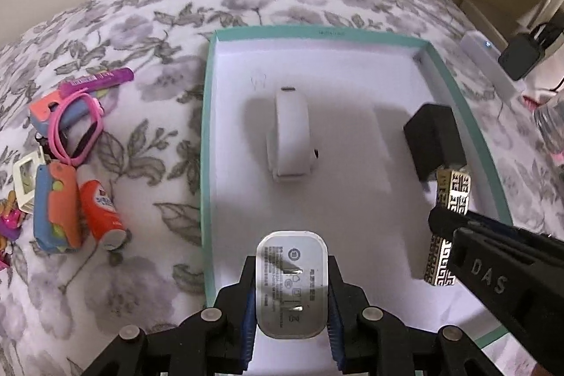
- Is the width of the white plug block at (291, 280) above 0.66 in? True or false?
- true
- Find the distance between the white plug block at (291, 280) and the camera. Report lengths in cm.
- 9.7 cm
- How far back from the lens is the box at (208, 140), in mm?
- 173 mm
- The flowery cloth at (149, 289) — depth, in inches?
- 6.3 in
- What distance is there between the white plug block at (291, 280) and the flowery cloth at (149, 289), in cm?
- 11.9 cm
